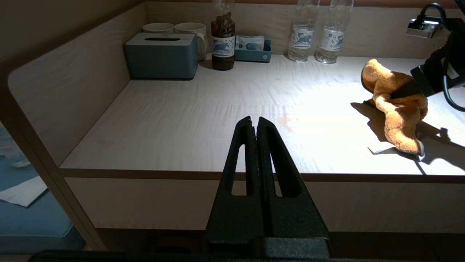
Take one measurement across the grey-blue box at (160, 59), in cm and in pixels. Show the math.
True span: about 11.8 cm
Endpoints: (160, 78), (161, 33)
Apparent span = sqrt((161 - 160)^2 + (78 - 33)^2) = 45 px
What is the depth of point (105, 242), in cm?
49.2
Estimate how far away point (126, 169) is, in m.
0.367
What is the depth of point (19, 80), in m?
0.292
